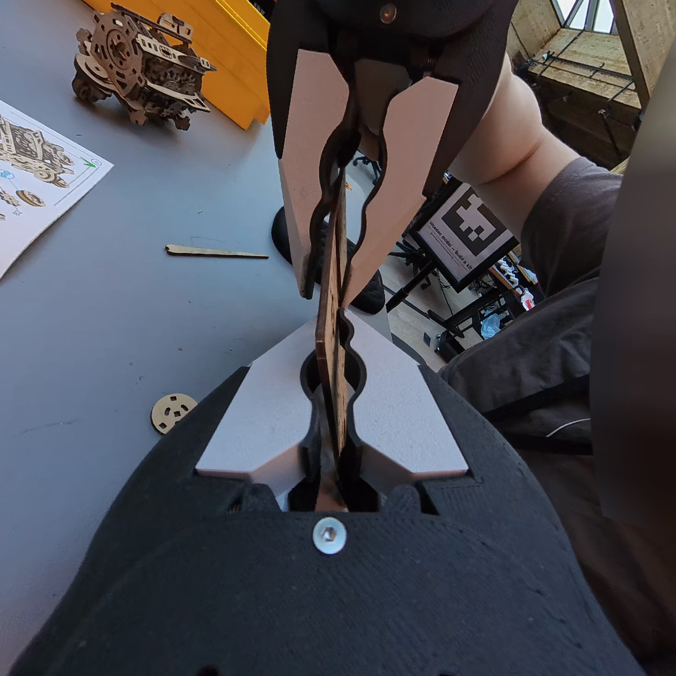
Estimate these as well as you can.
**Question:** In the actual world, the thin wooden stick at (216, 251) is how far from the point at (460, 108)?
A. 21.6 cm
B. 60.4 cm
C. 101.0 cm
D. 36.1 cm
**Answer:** A. 21.6 cm

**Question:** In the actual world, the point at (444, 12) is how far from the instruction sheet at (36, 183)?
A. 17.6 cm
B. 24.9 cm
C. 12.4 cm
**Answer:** B. 24.9 cm

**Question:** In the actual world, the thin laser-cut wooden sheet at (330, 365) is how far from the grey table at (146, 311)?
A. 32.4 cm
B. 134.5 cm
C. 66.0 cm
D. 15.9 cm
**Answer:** D. 15.9 cm

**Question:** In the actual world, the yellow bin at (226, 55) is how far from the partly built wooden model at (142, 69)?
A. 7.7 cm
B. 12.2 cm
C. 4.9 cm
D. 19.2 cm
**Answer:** D. 19.2 cm

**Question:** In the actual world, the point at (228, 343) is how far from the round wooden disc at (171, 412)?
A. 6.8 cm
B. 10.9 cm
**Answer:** A. 6.8 cm

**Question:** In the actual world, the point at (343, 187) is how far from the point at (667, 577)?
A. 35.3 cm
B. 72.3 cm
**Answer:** A. 35.3 cm

